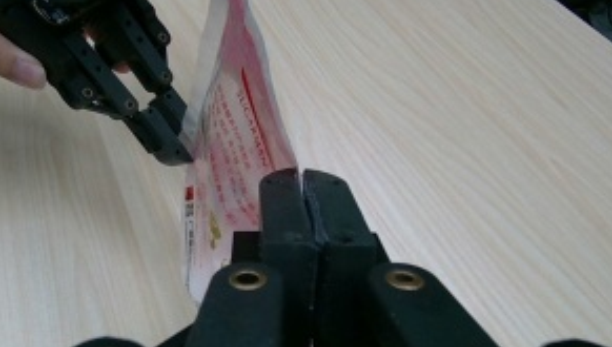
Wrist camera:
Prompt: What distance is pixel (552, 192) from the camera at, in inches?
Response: 14in

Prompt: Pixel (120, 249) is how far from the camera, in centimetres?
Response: 29cm

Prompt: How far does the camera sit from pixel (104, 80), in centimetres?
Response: 22cm

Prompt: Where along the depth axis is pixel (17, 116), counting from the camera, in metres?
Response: 0.35m

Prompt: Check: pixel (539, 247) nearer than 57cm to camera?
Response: Yes

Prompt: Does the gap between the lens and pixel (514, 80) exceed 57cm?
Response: No

